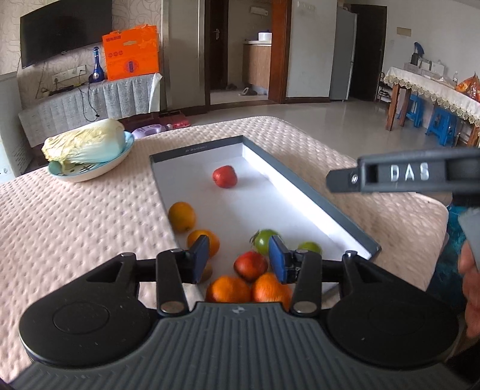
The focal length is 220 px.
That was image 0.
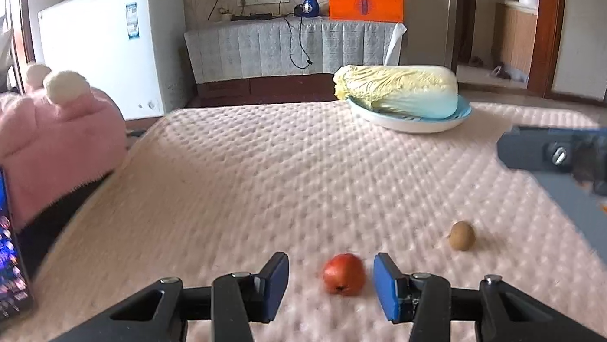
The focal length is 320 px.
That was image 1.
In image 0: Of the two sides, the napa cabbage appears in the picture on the left.
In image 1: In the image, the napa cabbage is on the right.
